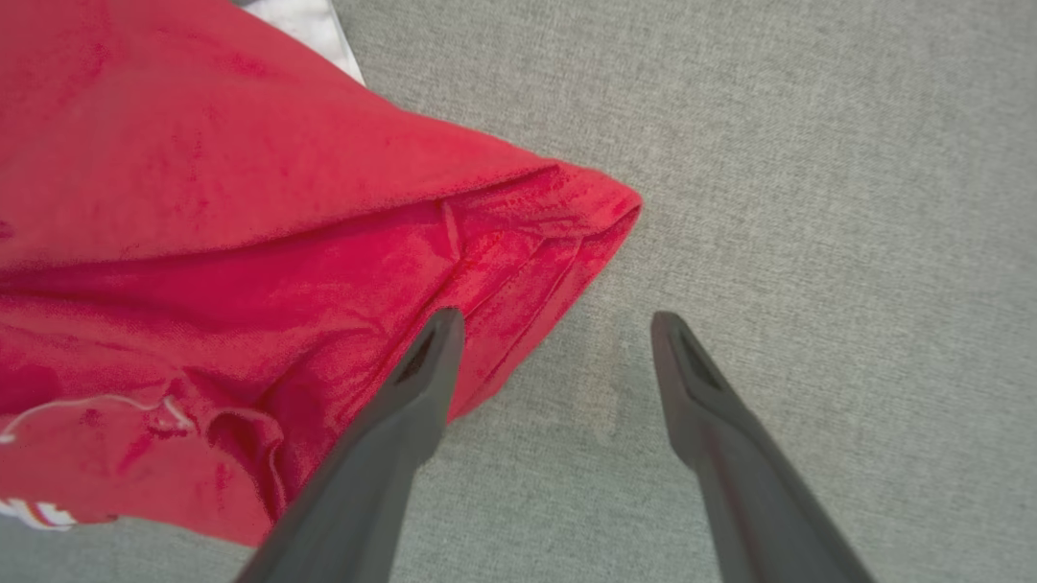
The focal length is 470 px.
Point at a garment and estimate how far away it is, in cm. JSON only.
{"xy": [166, 204], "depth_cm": 12.7}
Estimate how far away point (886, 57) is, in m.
0.162
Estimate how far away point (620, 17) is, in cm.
16.0
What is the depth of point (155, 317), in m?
0.137
